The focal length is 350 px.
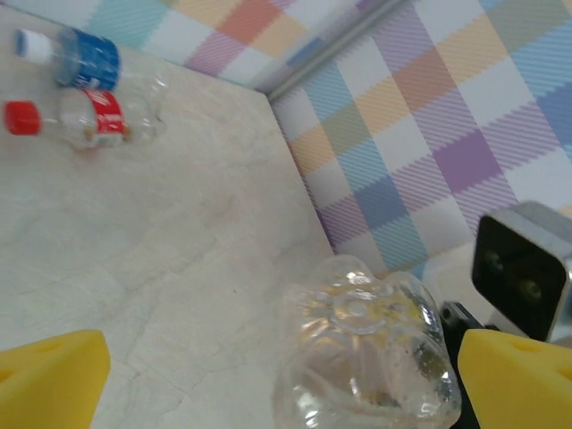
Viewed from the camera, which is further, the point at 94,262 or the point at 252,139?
the point at 252,139

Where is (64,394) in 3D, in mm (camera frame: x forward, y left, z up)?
(76, 47, -39)

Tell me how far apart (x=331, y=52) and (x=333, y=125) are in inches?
5.81

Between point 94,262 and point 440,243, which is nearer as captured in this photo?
point 94,262

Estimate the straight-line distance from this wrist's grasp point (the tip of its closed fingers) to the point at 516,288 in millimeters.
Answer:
110

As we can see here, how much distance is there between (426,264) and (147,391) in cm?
38.0

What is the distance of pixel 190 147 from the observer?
0.526 metres

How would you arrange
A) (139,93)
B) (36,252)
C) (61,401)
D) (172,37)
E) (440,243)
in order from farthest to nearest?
(440,243), (172,37), (139,93), (36,252), (61,401)

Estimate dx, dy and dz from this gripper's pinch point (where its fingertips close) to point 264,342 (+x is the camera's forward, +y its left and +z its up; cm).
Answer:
(38.2, 2.2, -13.7)

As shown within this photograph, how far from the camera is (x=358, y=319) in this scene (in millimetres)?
168

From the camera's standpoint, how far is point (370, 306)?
176 millimetres

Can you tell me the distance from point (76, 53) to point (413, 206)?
593 mm

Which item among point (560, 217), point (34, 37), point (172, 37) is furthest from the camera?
point (172, 37)

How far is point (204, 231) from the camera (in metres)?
0.476

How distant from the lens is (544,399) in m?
0.065

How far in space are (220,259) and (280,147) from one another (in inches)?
13.60

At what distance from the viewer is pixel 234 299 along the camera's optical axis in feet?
1.527

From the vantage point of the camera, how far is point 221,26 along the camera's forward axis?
0.565 meters

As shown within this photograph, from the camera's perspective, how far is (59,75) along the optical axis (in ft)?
1.248

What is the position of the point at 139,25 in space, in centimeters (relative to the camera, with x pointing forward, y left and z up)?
(49.7, 20.2, 27.2)

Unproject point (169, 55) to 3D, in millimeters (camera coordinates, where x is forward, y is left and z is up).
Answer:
(576, 184, 264)

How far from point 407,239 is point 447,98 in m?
0.272

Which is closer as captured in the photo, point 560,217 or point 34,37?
point 560,217

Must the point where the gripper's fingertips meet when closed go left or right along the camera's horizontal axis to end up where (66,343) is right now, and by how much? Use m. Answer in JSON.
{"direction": "left", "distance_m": 0.050}

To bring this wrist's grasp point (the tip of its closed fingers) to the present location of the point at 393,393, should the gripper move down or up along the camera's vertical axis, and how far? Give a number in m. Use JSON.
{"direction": "down", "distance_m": 0.057}

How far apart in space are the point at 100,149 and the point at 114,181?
42mm

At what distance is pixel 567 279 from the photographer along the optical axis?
0.394 feet
